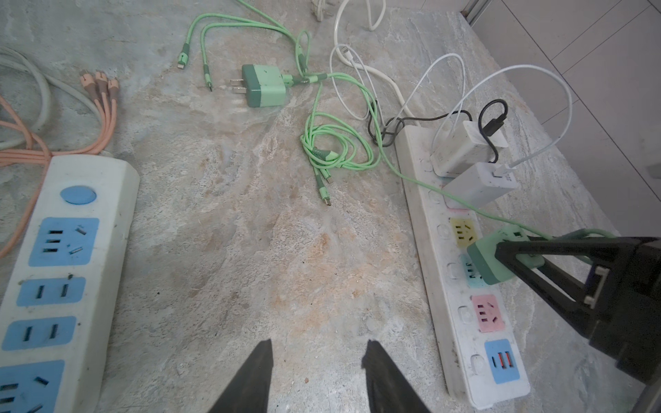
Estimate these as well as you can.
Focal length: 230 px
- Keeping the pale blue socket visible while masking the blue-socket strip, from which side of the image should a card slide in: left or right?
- Left
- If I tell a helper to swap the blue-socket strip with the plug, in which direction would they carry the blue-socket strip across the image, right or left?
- Right
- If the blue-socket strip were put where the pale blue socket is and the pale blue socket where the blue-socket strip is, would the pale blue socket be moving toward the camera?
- Yes
